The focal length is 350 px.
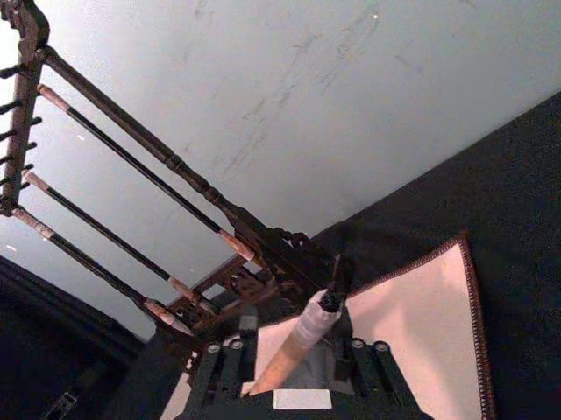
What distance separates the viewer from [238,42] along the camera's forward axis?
0.355m

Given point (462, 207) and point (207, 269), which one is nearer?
point (462, 207)

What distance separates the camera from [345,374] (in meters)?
0.133

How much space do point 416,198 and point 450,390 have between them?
0.201m

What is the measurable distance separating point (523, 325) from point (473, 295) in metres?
0.032

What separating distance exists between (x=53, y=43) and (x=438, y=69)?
0.454 metres

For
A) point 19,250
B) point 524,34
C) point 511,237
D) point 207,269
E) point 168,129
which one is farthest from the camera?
point 19,250

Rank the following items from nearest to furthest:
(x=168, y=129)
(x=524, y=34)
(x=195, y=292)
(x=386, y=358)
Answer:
(x=386, y=358)
(x=524, y=34)
(x=195, y=292)
(x=168, y=129)

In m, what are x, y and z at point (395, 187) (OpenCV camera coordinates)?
(0.139, -0.027, 0.409)

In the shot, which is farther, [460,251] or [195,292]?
[195,292]

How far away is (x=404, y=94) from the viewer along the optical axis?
336mm

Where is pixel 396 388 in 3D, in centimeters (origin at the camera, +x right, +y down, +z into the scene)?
(4.1, 6.2, 11.8)

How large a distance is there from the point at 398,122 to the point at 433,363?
239 millimetres

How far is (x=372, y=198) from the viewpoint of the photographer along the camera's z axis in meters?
0.431

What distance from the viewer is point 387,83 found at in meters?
0.334

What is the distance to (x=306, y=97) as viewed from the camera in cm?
37.2

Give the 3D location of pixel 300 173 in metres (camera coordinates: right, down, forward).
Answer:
(0.028, -0.047, 0.443)

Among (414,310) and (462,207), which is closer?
(414,310)

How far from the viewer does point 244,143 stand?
44.1 cm

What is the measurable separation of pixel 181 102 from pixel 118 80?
9.0 cm

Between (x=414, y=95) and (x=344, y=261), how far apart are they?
7.01 inches

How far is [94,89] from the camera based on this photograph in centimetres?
26.4

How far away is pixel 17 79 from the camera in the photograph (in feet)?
0.906
